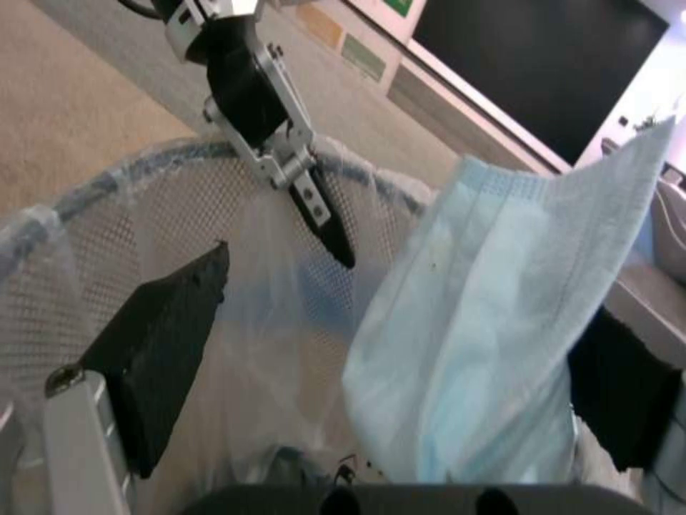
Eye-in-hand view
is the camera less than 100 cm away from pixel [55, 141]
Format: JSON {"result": true}
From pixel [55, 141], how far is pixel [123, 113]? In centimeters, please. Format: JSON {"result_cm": 18.9}
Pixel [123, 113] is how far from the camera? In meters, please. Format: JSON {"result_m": 0.864}
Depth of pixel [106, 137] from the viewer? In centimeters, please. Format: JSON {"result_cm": 77.7}
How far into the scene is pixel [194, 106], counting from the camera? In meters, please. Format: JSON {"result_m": 1.051}
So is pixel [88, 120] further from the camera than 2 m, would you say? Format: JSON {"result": false}
